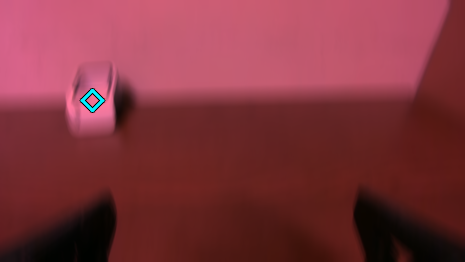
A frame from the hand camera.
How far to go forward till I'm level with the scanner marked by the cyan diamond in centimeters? 35.6cm
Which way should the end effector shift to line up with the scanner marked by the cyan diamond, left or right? Left
